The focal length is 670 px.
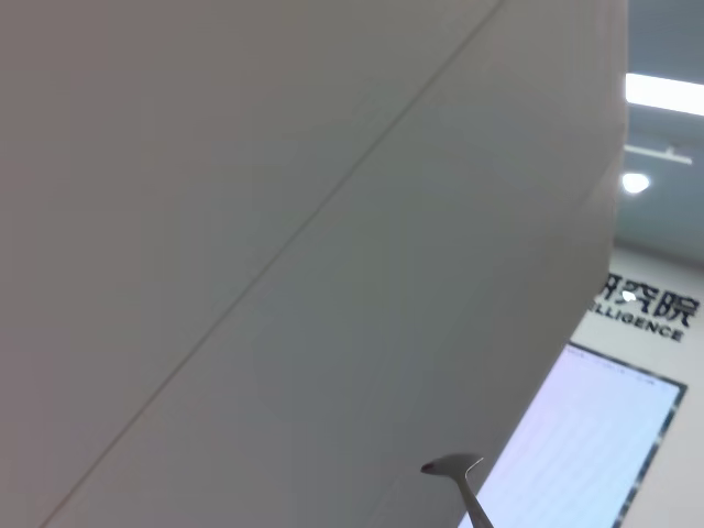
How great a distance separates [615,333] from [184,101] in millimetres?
3973

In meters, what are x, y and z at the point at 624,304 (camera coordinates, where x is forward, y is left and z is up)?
(4.023, -1.664, -0.222)

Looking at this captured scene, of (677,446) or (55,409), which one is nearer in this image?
(55,409)

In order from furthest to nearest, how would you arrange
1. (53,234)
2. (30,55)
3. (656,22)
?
(656,22)
(53,234)
(30,55)

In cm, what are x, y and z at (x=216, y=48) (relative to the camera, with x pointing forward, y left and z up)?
(36.5, 7.0, 11.8)

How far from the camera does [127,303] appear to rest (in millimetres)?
388

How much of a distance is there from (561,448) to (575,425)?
0.158 m

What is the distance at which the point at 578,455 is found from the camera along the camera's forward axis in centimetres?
360.8

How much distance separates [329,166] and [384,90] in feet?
0.251

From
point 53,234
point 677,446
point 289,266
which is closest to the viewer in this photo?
point 53,234

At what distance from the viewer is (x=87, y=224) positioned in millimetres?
346

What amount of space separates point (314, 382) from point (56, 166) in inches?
13.02

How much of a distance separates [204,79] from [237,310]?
0.553 ft

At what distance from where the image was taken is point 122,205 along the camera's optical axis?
0.358 m

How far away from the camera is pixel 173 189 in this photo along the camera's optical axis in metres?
0.381

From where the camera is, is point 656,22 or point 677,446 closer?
point 656,22

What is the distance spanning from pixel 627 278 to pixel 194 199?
13.563 feet

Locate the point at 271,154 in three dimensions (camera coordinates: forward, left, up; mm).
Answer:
(435, 48, 73)

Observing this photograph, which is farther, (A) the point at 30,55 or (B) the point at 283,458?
(B) the point at 283,458

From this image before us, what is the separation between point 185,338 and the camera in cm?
43.9

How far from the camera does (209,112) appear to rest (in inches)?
14.90

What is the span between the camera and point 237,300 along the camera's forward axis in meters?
0.466

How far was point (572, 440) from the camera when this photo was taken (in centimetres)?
364.4
